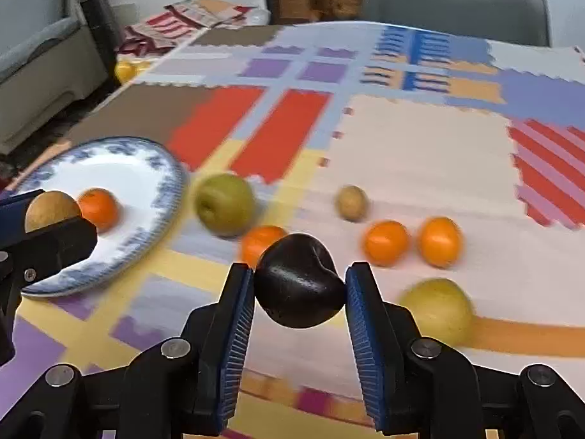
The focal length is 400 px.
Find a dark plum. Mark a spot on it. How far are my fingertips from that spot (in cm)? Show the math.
Where the fingertips would meet: pixel (302, 278), depth ≈ 12.9 cm
Dark plum: pixel (298, 290), depth ≈ 11.2 cm
Forward = object depth − fingertip depth = 11.2 − 12.9 = -1.7 cm
Right of the fingertips ≈ -0.1 cm
Down from the fingertips ≈ -0.1 cm
Straight-line distance = √(forward² + right² + down²) = √((-1.7)² + (-0.1)² + (-0.1)²) = 1.7 cm
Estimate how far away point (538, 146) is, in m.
0.367
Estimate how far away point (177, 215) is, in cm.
33.2
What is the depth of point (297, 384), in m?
0.210
